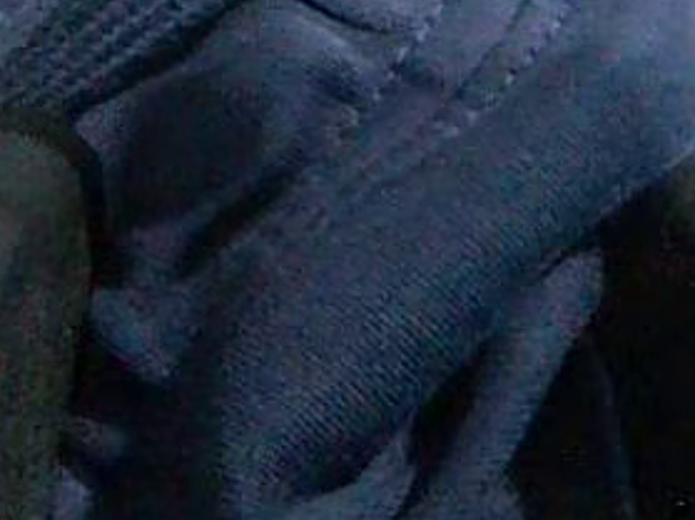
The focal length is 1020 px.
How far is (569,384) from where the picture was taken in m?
0.096

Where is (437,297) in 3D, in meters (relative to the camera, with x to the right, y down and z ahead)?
(0.007, 0.003, 0.083)

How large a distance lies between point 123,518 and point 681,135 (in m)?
0.058

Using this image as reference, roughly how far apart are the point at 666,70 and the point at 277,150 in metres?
0.034

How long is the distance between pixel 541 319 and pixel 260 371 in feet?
0.079

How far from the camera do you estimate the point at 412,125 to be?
8.8cm

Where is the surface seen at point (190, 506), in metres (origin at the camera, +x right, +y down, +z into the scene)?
(-0.013, 0.020, 0.084)

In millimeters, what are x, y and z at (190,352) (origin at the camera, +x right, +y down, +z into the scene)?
(-14, 8, 88)

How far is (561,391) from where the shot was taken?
9.5cm

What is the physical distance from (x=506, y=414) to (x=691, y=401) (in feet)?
0.047

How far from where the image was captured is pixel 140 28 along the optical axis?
0.089 meters

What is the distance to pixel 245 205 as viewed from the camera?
0.296 feet

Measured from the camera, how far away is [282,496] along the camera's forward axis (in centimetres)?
8.3

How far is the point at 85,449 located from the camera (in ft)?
0.303

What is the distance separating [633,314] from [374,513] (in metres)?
0.028

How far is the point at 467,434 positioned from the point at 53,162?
1.66 inches

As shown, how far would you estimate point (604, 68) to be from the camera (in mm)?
86

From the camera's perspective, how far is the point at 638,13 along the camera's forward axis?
0.089 m
